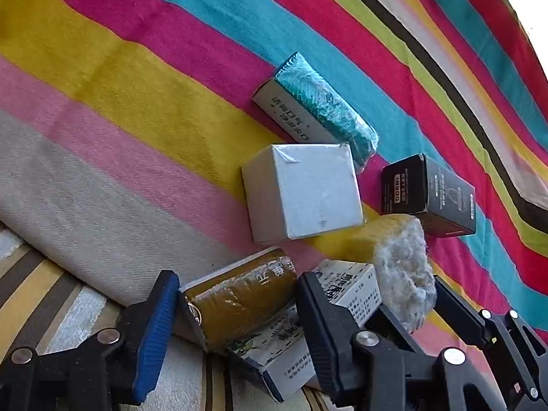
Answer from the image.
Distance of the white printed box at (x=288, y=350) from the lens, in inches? 4.1 inches.
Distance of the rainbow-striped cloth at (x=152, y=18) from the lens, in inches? 5.9 inches.
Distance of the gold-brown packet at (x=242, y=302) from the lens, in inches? 4.1 inches.
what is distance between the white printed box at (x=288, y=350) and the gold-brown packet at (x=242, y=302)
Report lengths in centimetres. 2.6 centimetres.
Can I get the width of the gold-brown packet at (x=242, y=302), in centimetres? 2.6 centimetres.
